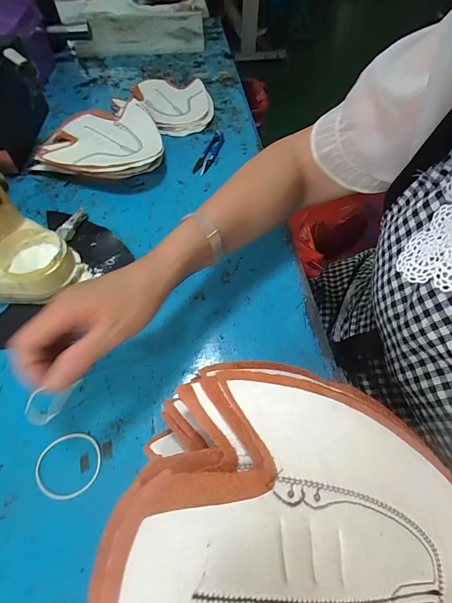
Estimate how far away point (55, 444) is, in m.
0.269
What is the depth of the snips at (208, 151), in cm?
53.7
